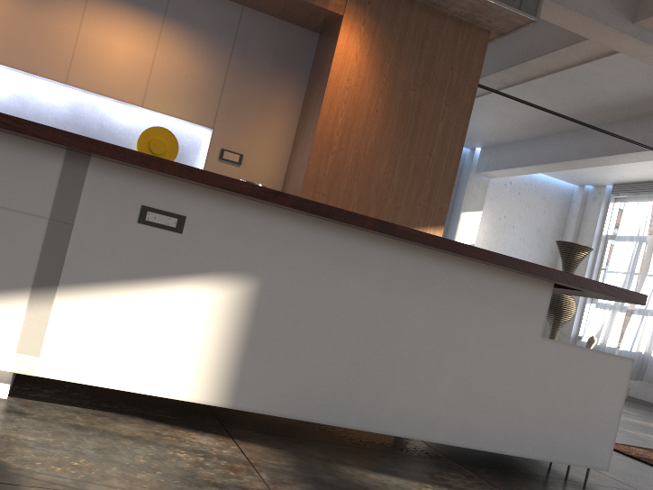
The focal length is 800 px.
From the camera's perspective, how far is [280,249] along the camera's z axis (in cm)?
316

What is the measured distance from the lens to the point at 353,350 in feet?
10.7

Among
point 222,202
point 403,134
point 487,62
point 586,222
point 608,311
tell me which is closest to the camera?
point 222,202

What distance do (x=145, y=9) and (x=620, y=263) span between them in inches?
458

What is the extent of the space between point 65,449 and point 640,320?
12948mm

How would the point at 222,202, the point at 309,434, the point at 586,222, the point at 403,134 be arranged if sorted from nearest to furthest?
1. the point at 222,202
2. the point at 309,434
3. the point at 403,134
4. the point at 586,222

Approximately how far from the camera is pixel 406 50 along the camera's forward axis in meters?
5.55

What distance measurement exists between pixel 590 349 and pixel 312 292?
1371mm

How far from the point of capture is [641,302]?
3.53 meters

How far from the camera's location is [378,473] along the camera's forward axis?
120 inches

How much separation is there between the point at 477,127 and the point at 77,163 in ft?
38.1

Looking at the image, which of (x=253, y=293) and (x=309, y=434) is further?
(x=309, y=434)

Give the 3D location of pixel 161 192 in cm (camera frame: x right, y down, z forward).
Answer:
(-60, -19, 303)

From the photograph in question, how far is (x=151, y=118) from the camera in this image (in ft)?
19.2

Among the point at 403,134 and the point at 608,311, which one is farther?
the point at 608,311

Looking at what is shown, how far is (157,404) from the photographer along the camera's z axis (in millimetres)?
3438

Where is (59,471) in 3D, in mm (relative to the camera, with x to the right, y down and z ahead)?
(-719, 615, 2217)

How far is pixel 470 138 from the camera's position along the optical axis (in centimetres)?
1484

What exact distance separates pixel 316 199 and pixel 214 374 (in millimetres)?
2451

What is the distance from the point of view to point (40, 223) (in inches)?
115

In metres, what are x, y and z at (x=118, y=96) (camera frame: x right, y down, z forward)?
(-1.38, -0.98, 5.55)

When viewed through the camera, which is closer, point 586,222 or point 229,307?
point 229,307

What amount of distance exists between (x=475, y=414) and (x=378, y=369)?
0.51 meters
